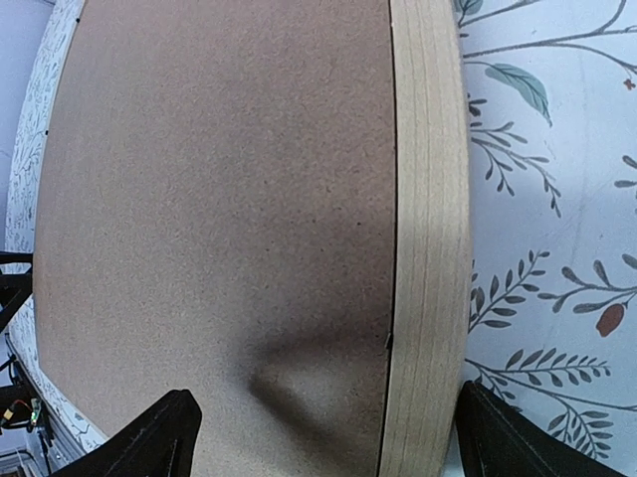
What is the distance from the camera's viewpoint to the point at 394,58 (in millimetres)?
100

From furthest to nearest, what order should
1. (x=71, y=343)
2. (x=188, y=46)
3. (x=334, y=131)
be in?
(x=71, y=343) > (x=188, y=46) > (x=334, y=131)

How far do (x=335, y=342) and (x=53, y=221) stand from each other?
0.853 ft

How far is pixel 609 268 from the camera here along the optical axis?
7.5 cm

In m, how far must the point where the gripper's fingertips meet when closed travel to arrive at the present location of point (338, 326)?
0.027

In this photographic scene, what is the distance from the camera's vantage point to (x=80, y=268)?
192 mm

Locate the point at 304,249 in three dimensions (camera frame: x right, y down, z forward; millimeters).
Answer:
(-6, 4, 114)

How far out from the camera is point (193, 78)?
0.474 feet

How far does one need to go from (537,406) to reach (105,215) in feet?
0.753

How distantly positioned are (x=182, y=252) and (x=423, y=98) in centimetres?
11.5

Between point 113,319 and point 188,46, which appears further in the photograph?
point 113,319

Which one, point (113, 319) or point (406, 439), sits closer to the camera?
point (406, 439)

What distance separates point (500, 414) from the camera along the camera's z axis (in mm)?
69

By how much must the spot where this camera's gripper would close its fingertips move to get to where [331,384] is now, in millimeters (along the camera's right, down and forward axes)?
(2, -2, 14)

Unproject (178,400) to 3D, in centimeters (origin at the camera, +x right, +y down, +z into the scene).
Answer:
(-4.1, 4.7, 8.4)

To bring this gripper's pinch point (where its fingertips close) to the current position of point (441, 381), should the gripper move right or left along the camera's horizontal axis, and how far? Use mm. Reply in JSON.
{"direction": "right", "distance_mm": 34}

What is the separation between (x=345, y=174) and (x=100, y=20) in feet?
0.948

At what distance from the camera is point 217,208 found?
13.2cm

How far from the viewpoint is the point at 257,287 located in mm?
122

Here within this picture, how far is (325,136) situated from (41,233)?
29.0cm

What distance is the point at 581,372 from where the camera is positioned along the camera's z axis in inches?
3.04

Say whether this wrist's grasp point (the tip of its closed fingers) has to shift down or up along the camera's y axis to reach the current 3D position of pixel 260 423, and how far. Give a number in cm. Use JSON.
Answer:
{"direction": "down", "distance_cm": 2.3}

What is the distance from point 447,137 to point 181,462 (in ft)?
0.405

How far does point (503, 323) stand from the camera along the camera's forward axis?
9.1 cm

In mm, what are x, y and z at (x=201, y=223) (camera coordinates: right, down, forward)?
(-50, -6, 136)

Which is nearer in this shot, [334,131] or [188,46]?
[334,131]

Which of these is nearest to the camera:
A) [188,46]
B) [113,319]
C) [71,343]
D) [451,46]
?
[451,46]
